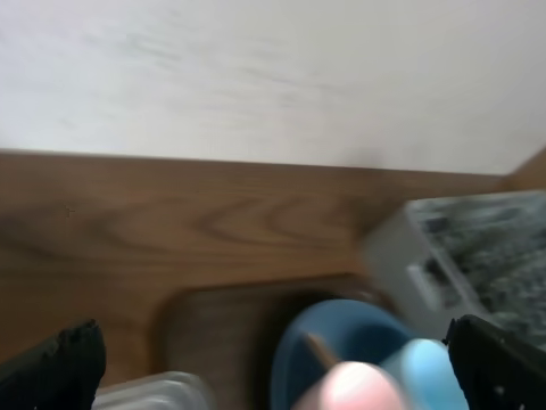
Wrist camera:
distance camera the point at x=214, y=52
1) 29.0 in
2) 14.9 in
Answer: 2
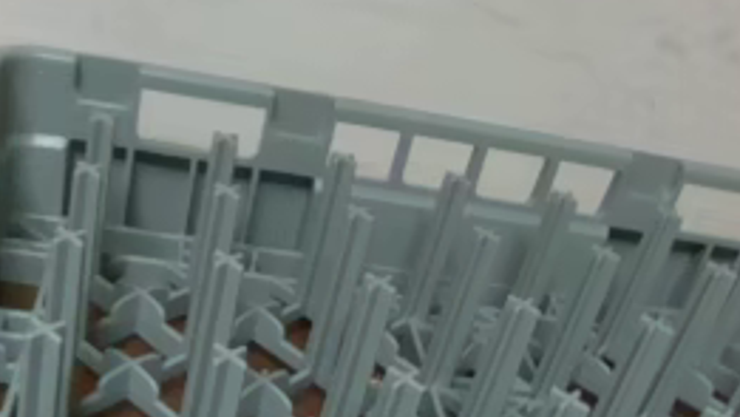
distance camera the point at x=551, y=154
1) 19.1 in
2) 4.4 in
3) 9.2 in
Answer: 1
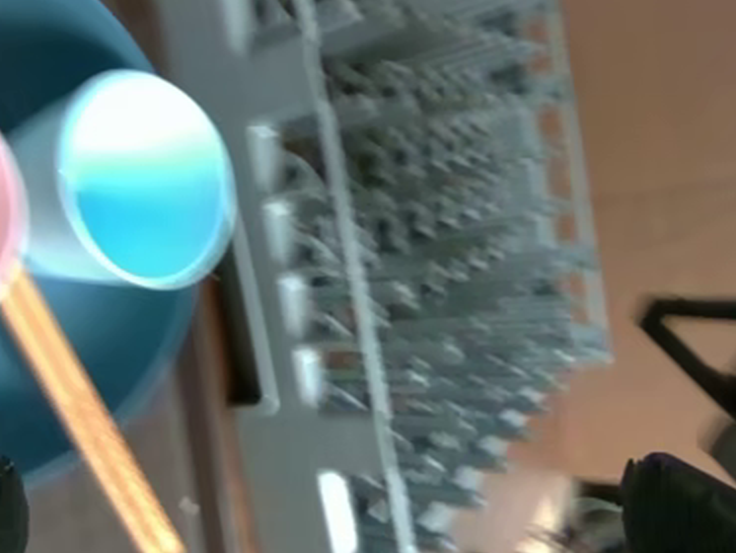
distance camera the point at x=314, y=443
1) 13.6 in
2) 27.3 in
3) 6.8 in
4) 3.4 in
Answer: 1
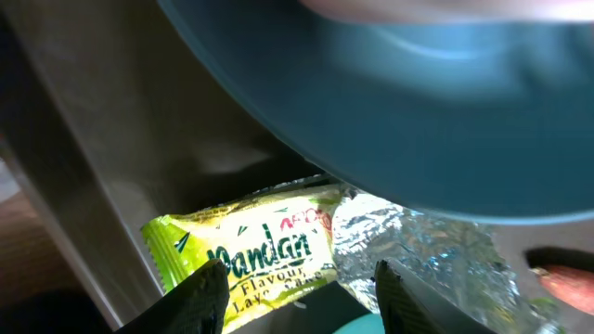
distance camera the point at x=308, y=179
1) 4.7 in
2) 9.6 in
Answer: 1
